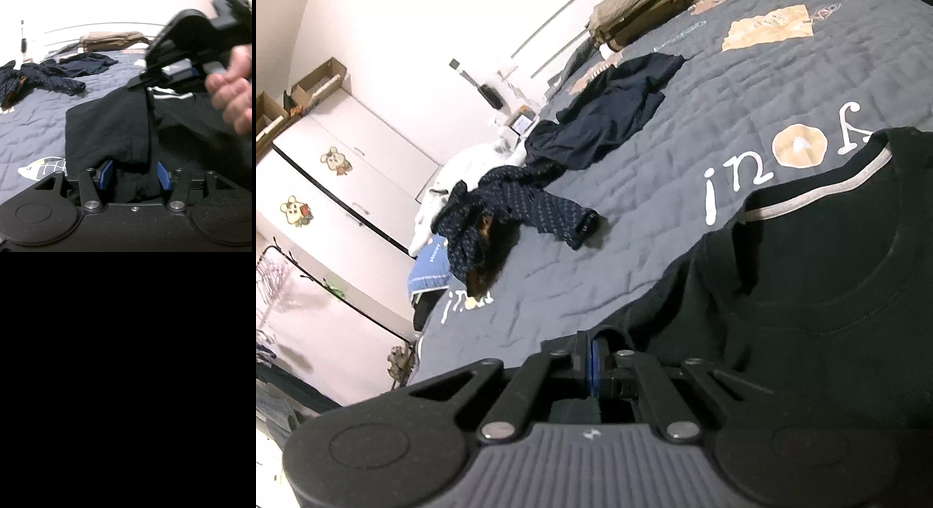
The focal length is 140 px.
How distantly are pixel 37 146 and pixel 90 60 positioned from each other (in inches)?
24.46

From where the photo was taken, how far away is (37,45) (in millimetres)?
1327

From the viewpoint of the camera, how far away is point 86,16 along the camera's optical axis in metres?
1.234

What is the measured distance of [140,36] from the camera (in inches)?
50.96

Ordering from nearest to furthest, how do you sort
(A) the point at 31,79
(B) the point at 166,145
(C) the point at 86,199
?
(C) the point at 86,199 → (B) the point at 166,145 → (A) the point at 31,79

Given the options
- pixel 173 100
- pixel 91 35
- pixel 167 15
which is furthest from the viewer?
pixel 167 15

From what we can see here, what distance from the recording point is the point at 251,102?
0.069m

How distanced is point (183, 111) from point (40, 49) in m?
1.809

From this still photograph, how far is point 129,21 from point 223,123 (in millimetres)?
1586

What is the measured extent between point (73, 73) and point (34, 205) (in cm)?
59.3

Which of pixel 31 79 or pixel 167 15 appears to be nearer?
pixel 31 79

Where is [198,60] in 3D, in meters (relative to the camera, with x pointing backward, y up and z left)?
(-0.124, 0.067, -0.073)

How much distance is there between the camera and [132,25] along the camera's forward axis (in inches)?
53.32

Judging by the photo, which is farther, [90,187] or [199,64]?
[199,64]

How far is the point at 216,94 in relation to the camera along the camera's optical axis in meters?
0.105

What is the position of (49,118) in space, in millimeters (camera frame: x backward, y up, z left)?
(-302, 18, 176)

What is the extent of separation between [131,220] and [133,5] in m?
1.844

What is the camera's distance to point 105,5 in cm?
119.3

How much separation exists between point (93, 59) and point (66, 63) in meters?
0.161

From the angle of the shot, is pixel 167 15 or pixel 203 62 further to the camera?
pixel 167 15

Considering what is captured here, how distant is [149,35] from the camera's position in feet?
4.725

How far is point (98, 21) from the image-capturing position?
50.41 inches

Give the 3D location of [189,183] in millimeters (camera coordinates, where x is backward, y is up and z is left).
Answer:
(-76, -35, -37)
